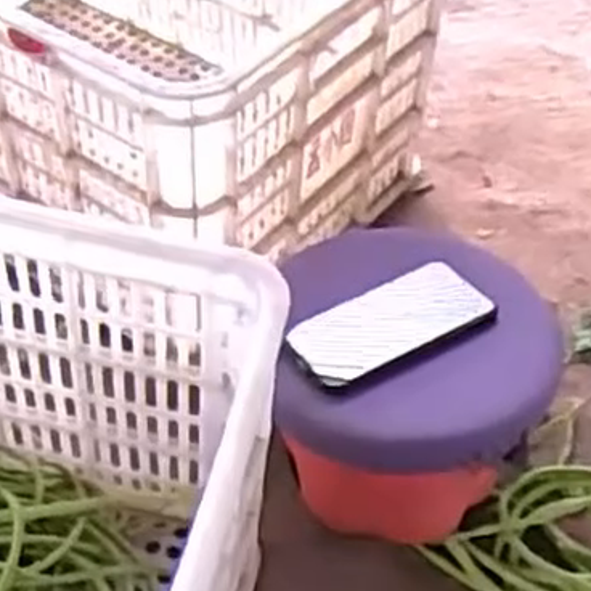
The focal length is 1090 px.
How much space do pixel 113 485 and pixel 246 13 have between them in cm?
57.8

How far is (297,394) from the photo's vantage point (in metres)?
0.790

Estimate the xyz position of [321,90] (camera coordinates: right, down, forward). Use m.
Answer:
(0.022, -0.174, 0.935)

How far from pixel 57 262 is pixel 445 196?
0.594m

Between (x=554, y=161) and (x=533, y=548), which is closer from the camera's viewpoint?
(x=533, y=548)

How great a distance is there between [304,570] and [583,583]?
0.720 feet

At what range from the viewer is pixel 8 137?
0.960 metres

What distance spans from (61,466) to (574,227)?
2.000 feet

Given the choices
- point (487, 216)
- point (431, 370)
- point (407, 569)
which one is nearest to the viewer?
point (431, 370)

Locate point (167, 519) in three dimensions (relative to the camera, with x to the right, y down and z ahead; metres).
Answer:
(-0.106, 0.186, 0.900)

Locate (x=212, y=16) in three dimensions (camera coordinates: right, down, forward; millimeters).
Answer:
(-94, -316, 1244)

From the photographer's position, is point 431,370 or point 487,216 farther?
point 487,216

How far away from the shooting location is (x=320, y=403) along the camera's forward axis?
785mm

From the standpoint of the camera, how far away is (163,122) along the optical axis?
0.817 meters

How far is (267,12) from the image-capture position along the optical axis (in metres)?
1.200

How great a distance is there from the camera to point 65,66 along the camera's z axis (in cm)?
83.5

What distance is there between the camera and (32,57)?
84.8cm

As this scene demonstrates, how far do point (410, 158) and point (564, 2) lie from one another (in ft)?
1.433

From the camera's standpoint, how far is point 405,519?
0.888 m

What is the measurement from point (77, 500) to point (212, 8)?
2.038 feet

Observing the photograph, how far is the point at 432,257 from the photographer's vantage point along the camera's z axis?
87.3cm

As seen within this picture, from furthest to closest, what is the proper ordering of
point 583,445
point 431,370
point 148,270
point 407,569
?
1. point 583,445
2. point 407,569
3. point 431,370
4. point 148,270

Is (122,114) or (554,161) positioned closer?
(122,114)
